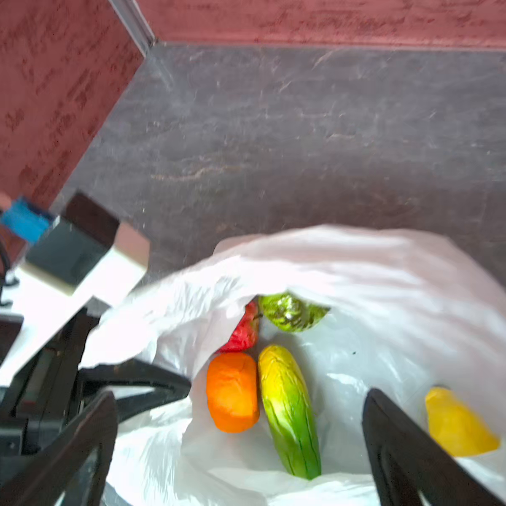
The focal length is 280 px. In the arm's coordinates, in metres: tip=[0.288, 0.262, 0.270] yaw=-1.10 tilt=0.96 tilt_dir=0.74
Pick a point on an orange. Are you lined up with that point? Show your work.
Orange: pixel (233, 367)
Spot straight below the gripper: (320, 401)
Offset right in the image ≈ -0.081 m
Offset up in the image ≈ 0.030 m
Image right, in the arm's axes = (cos(yaw), sin(yaw)) = (cos(-1.10), sin(-1.10)) = (0.454, -0.891)
Image up, in the arm's axes = (-sin(yaw), cos(yaw)) = (0.891, 0.454)
Move = offset right × image right + offset up × image up = -0.081 × (0.454, -0.891) + 0.030 × (0.891, 0.454) = (-0.010, 0.086) m
Target = tip + move = (0.288, 0.262) + (-0.010, 0.086) = (0.278, 0.348) m
Distance to move = √((-0.010)² + 0.086²) = 0.087 m
Lined up (within 0.02 m)? 0.087 ≥ 0.02, so no
